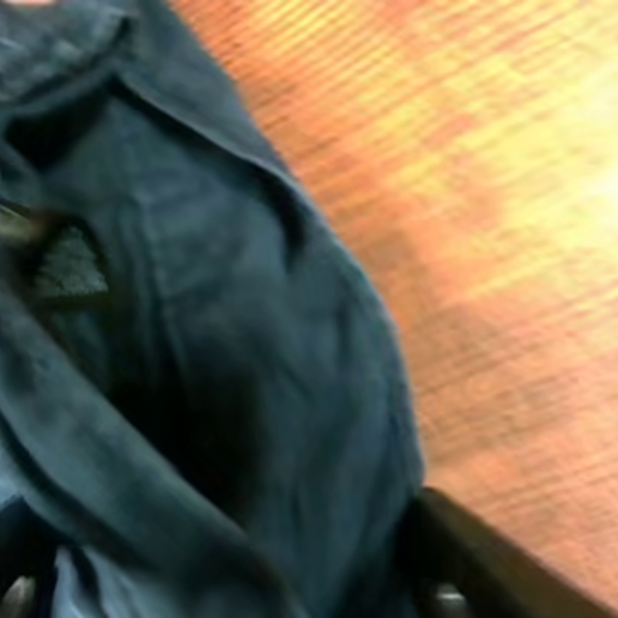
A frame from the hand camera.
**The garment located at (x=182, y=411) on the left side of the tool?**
yes

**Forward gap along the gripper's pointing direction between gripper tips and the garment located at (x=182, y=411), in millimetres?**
6 mm from the fingertips.

